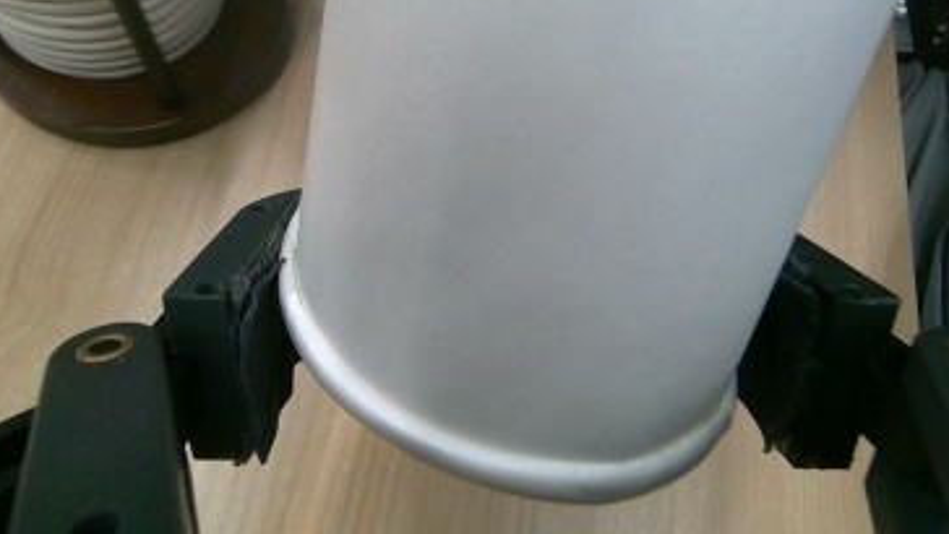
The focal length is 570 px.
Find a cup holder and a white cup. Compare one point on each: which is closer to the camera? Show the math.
Cup holder: pixel (134, 92), depth ≈ 18.7 cm
White cup: pixel (564, 170), depth ≈ 5.5 cm
Comparison: 5.5 < 18.7
Closer to the camera: white cup
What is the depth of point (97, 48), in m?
0.171
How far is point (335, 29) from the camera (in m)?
0.063
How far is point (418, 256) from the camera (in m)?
0.063
